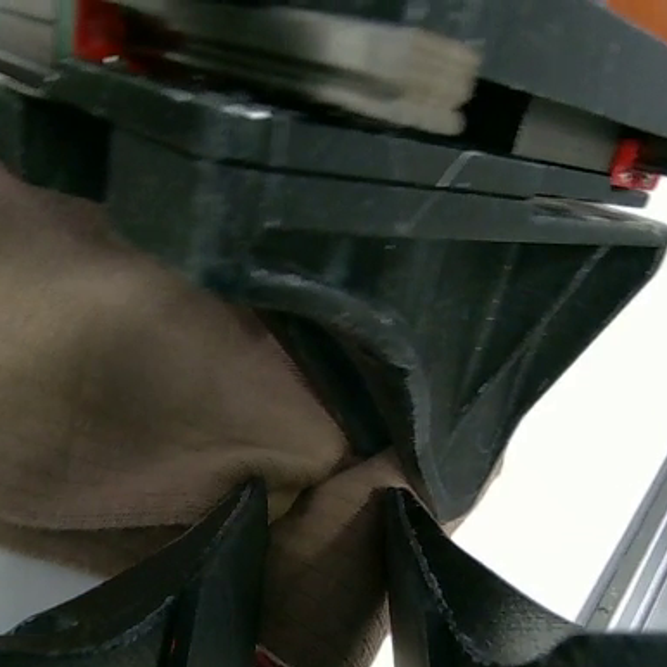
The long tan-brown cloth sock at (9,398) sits 7 cm from the gripper's fingertips.
